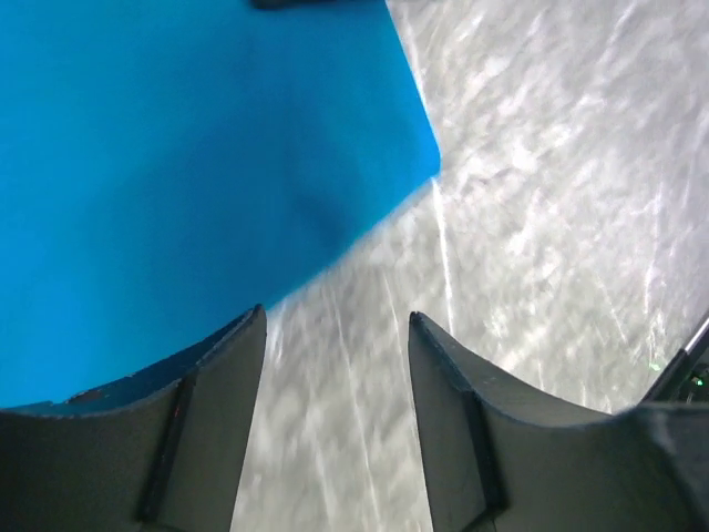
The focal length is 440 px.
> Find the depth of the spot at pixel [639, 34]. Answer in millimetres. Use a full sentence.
From the lens, the spot at pixel [639, 34] is about 308 mm away.
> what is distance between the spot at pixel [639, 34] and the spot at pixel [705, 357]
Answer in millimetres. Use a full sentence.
The distance of the spot at pixel [639, 34] from the spot at pixel [705, 357] is about 325 mm.
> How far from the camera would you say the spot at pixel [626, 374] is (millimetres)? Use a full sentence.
Measured from the camera, the spot at pixel [626, 374] is 389 mm away.
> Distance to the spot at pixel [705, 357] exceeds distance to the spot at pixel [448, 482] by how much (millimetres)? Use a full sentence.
Depth-wise, the spot at pixel [705, 357] exceeds the spot at pixel [448, 482] by 348 mm.
